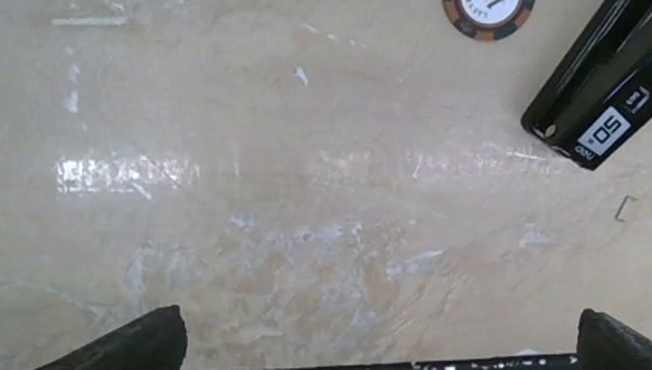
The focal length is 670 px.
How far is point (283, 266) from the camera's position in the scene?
30.9cm

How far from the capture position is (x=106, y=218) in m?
0.295

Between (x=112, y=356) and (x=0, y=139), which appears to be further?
(x=0, y=139)

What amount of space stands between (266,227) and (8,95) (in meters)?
0.112

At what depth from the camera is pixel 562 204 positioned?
31.0cm

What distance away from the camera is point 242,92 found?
0.920 ft

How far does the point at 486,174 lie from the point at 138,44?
0.513ft

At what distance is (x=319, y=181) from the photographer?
0.973 ft

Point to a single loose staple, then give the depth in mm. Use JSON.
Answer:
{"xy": [623, 205], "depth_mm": 313}

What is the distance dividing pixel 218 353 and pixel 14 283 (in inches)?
3.61

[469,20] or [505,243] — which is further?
[505,243]

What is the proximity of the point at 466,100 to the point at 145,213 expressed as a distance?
146 mm

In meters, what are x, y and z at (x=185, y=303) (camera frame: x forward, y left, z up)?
(0.312, 0.062, -0.054)

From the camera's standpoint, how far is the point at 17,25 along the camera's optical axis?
266mm

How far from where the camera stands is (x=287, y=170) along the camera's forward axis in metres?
0.293

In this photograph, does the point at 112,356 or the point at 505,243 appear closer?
the point at 112,356

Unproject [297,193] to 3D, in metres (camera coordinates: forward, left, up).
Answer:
(0.298, 0.012, -0.004)

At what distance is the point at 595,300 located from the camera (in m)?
0.331
